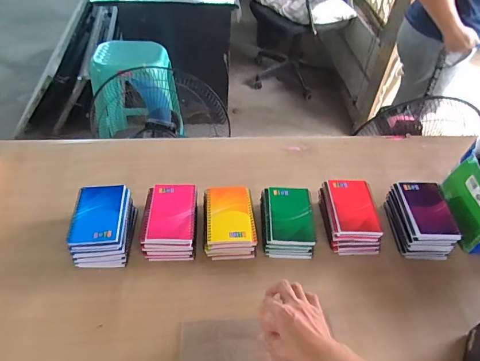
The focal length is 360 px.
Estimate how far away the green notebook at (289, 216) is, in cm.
71.1
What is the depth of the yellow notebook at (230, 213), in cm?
70.3
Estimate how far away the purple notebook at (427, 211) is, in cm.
68.6
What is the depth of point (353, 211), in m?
0.714
